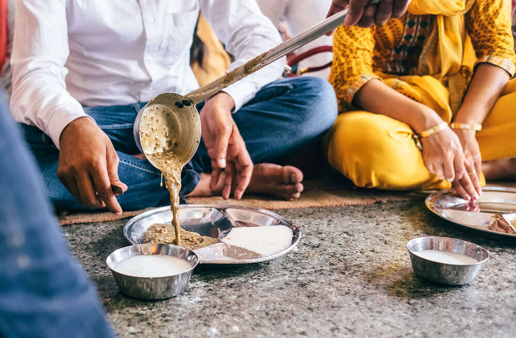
Measured end to end, the steel thali plate seen at <212, 227> is approximately 31.4 centimeters.
The span of the steel bowl seen at <154, 283> along its longest direction is 11.6 centimeters.
Of the steel bowl seen at <154, 283> and the steel thali plate seen at <212, 227>, the more distant from the viewpoint is the steel thali plate.
